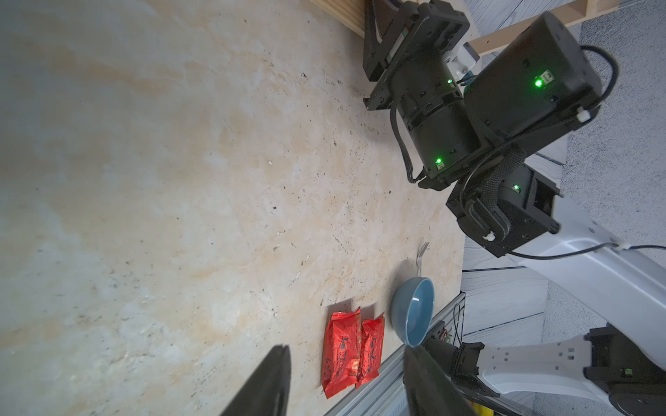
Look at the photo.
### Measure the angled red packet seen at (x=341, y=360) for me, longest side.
It's 0.098m long.

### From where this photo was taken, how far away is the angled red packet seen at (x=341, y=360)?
That's 0.296m.

